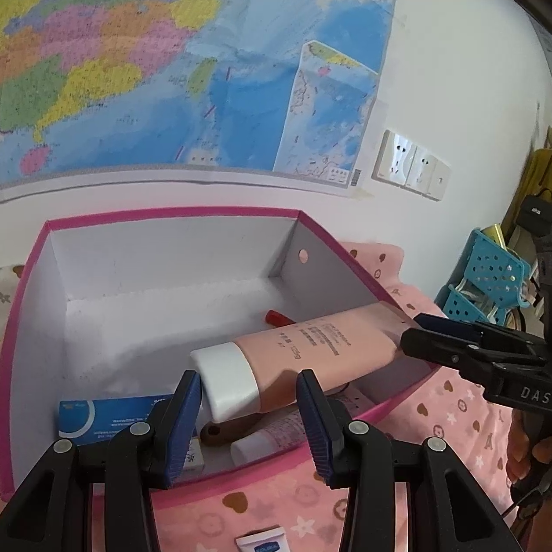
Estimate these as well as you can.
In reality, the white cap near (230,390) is 2.4 cm wide.
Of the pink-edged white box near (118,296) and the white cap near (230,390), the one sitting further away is the pink-edged white box.
